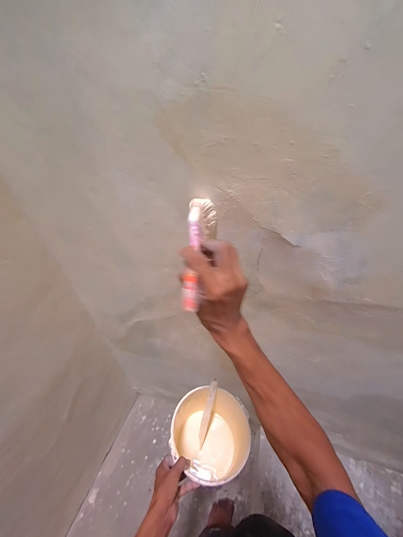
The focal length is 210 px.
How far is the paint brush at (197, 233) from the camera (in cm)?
29.5
